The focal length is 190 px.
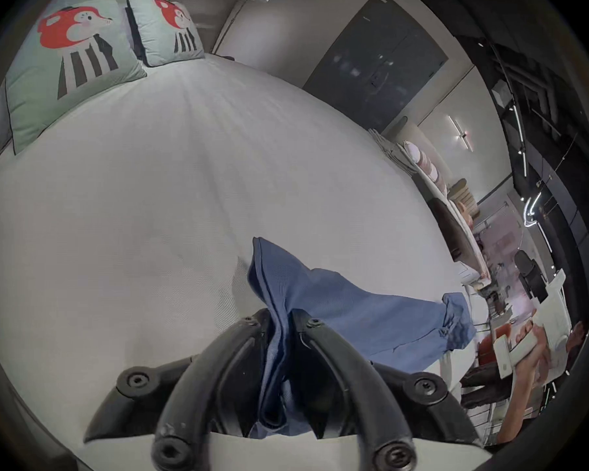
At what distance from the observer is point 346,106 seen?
88.63 inches

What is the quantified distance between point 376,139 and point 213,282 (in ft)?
4.133

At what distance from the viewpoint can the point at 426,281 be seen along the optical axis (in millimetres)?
400

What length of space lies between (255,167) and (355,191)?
246 millimetres

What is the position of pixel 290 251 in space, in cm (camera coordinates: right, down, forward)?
(-0.5, 1.9, 22.8)

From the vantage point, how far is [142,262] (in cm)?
13.1

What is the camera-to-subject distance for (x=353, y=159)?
54.0cm

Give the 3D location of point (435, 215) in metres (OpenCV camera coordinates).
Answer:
(1.493, -0.210, 1.600)

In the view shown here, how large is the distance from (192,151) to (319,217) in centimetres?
22.1

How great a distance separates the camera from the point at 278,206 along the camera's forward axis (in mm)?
258

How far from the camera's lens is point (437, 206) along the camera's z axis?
159.4 cm

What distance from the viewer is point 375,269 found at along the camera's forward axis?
0.986ft

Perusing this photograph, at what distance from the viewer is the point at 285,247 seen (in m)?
0.226

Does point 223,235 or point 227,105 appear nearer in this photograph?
point 223,235

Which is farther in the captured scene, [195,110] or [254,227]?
[195,110]

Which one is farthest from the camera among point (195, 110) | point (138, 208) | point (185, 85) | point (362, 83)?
point (362, 83)

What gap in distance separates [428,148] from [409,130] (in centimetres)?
54.5

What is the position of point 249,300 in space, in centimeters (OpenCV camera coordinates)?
(-4.4, 6.3, 17.0)

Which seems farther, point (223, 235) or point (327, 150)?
point (327, 150)

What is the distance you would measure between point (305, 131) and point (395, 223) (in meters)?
0.352

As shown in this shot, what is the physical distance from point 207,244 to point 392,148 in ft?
3.947

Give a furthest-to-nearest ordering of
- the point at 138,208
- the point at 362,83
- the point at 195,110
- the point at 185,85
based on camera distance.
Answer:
the point at 362,83 > the point at 185,85 > the point at 195,110 > the point at 138,208

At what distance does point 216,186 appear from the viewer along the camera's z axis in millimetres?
219
